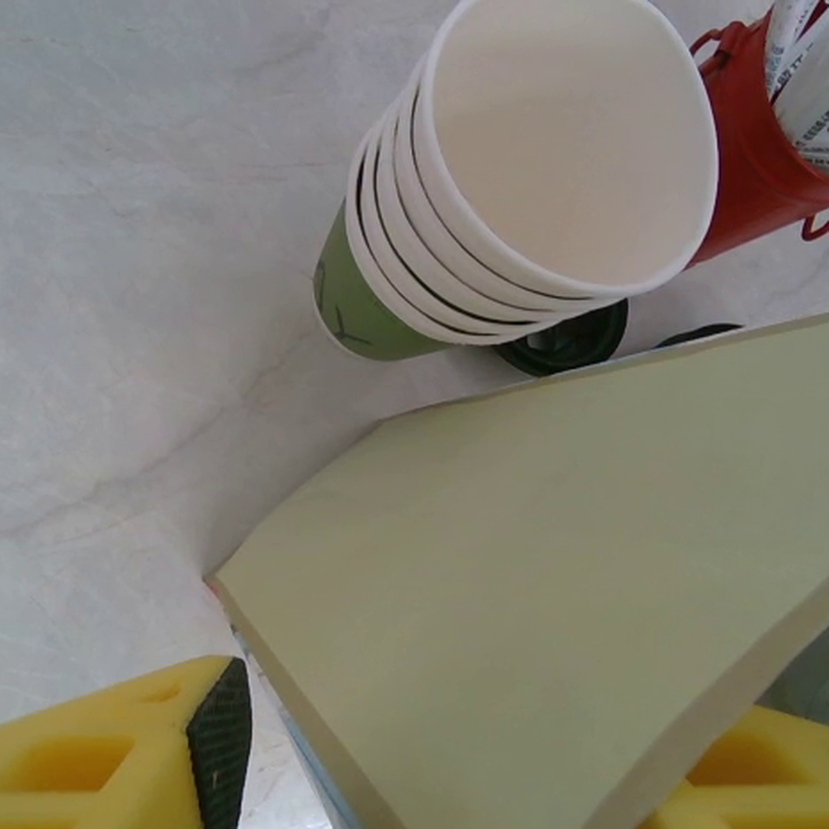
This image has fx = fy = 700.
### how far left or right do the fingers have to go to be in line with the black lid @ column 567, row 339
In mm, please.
right by 93

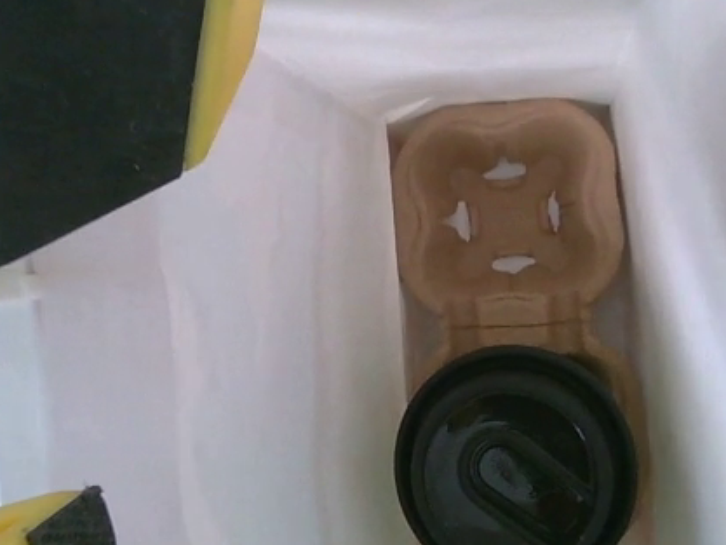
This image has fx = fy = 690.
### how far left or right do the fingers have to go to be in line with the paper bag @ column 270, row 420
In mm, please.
left by 47

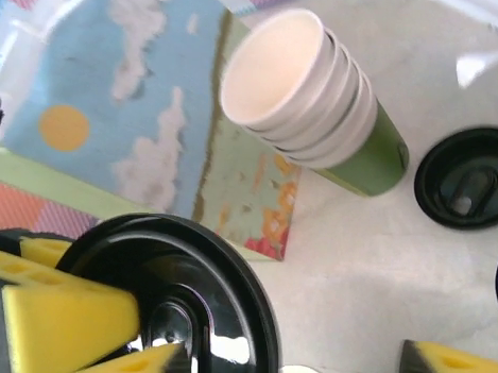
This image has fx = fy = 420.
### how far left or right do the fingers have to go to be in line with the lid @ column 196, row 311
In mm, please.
left by 32

